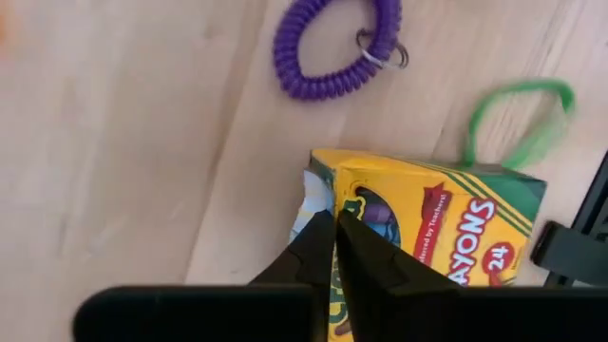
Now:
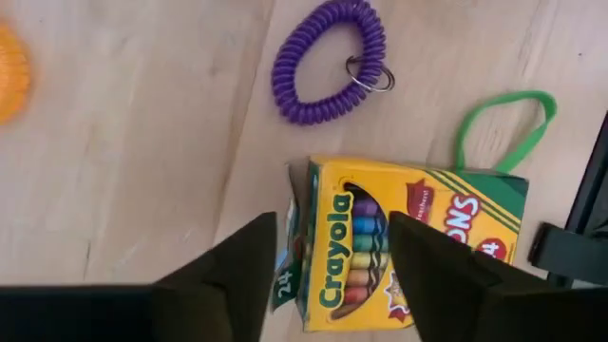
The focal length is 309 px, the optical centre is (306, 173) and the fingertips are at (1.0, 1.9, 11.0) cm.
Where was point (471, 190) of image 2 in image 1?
[490, 193]
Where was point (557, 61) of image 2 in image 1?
[582, 47]
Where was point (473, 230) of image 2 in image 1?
[485, 234]
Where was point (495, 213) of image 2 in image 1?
[510, 217]
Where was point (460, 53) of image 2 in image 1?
[480, 31]
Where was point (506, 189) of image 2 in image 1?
[525, 192]
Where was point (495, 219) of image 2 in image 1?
[508, 223]
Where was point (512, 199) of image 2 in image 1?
[528, 202]
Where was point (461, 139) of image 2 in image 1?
[473, 127]
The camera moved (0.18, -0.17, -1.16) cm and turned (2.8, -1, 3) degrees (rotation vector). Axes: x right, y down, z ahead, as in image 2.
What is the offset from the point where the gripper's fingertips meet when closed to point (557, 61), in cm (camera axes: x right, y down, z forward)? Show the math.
In image 1: (582, 47)
Lens distortion: small
With the camera's turn undone = (582, 47) rotated by (-2.8, 1, -3) degrees = (580, 48)
Disparity in x = 580 − 557 = 23 px
Pixels from centre = 580 − 306 = 274 px
Depth = (focal length × move right − pixels from centre × move ahead) ÷ disparity = (309 × 0.18 − 274 × (-1.16)) ÷ 23 = (55.62 − (-317.84)) ÷ 23 = 373.46 ÷ 23 = 16.2 cm
Right of the camera ≈ 13.3 cm
Down from the camera ≈ -6.0 cm
From the fingertips = (right, down, depth) − fingertips = (13.3, -6.0, 16.2) − (1.0, 1.9, 11.0) = (12.3, -7.9, 5.2) cm
Between the fingers? no
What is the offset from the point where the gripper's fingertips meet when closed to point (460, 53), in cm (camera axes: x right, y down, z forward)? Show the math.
In image 1: (480, 31)
Lens distortion: small
With the camera's turn undone = (480, 31) rotated by (-2.8, 1, -3) degrees = (476, 39)
Disparity in x = 476 − 460 = 16 px
Pixels from centre = 476 − 306 = 170 px
Depth = (focal length × move right − pixels from centre × move ahead) ÷ disparity = (309 × 0.18 − 170 × (-1.16)) ÷ 16 = (55.62 − (-197.2)) ÷ 16 = 252.82 ÷ 16 = 15.8 cm
Right of the camera = (x − centre x) × depth ÷ focal length = (460 − 306) × 15.8 ÷ 309 = 7.9 cm
Down from the camera = (y − centre y) × depth ÷ focal length = (53 − 173) × 15.8 ÷ 309 = -6.1 cm
From the fingertips = (right, down, depth) − fingertips = (7.9, -6.1, 15.8) − (1.0, 1.9, 11.0) = (6.9, -8.0, 4.8) cm
Between the fingers? no
